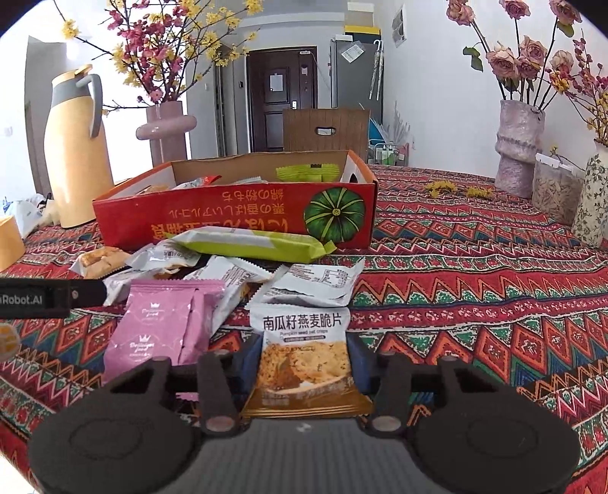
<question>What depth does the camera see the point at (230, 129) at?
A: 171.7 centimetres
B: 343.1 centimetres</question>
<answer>B</answer>
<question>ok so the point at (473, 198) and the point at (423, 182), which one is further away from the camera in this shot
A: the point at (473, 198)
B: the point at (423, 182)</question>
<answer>B</answer>
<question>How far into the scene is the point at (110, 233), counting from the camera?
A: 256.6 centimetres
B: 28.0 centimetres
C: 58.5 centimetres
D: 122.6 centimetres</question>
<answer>B</answer>
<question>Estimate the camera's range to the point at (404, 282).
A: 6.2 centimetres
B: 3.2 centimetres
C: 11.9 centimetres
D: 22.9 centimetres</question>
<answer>D</answer>
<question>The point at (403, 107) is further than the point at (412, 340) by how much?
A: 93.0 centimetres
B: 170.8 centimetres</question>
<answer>B</answer>
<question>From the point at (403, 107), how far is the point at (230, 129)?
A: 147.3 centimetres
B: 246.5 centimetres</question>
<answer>B</answer>
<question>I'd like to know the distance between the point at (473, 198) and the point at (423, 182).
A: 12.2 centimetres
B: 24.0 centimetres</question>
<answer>A</answer>
